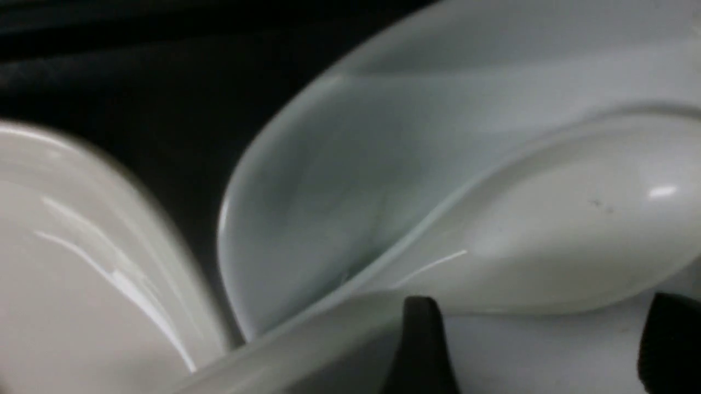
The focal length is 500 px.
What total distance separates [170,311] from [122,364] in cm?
2.9

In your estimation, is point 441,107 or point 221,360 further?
point 221,360

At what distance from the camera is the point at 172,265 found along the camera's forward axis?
128 millimetres

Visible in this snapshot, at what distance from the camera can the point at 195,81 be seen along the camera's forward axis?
0.114 m

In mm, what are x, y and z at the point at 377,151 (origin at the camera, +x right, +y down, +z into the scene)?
(4, -13, 116)

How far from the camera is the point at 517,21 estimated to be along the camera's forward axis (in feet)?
0.334

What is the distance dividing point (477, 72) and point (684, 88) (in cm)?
4.4

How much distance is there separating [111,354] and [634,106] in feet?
0.504

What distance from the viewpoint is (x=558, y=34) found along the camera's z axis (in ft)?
0.336

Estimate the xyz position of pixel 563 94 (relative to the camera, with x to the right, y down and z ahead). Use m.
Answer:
(0.044, -0.024, 0.109)

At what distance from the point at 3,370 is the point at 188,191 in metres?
0.091

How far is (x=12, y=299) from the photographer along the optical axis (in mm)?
143

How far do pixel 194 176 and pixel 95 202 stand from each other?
1.07 inches

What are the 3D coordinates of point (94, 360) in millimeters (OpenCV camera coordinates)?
(-79, 46, 149)

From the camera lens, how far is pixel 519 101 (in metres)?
0.111

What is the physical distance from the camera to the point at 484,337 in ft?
0.431

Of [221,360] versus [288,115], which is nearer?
[288,115]

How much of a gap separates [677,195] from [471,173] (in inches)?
1.85

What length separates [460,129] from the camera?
0.114 metres

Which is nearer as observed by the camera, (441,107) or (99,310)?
(441,107)

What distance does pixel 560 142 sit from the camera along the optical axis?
4.50 inches
